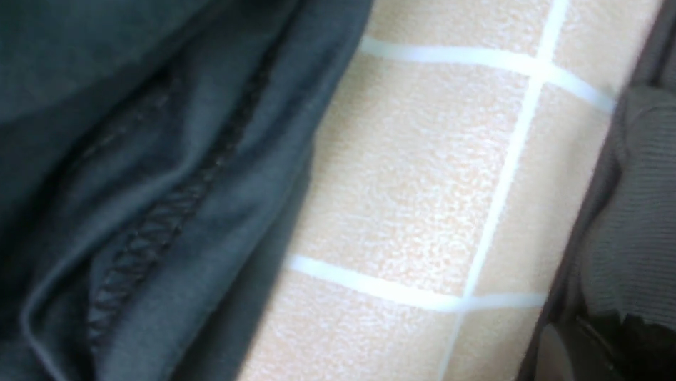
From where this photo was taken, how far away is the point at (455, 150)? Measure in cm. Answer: 10.4
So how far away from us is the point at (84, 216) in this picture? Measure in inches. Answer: 3.5
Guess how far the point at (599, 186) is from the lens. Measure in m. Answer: 0.124
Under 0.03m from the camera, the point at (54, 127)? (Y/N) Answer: N
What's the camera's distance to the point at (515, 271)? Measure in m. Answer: 0.115
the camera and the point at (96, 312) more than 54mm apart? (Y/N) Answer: Y
